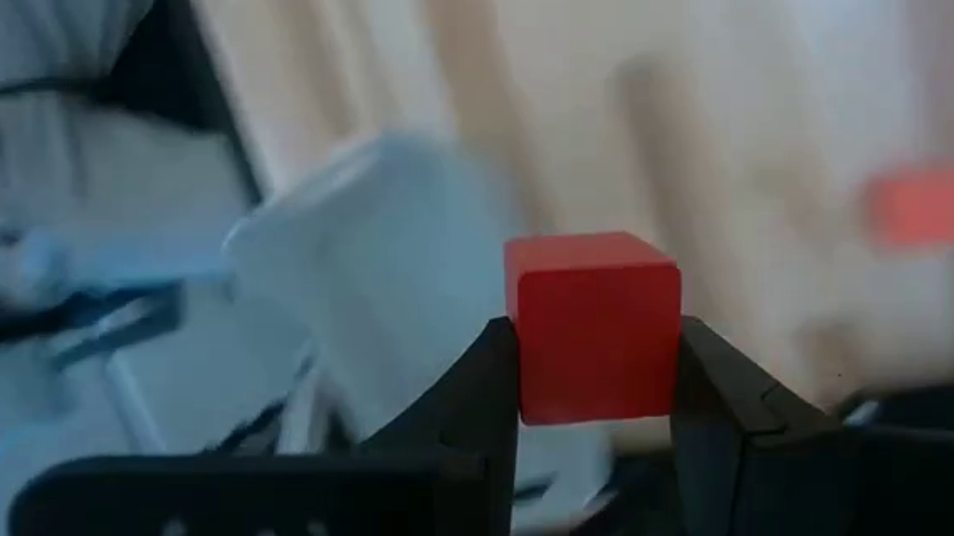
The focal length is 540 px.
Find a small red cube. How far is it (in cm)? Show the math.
Location: (924, 199)
Opposite edges: (921, 168), (929, 245)
Size in pixels = sqrt((929 - 921)^2 + (245 - 168)^2) = 77 px
True size: about 3.8 cm
Depth = focal length * true size / size in pixels = 540 * 3.8 / 77 = 26.6 cm
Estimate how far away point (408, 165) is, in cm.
31.0
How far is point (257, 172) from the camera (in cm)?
35.6
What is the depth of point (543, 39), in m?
0.285
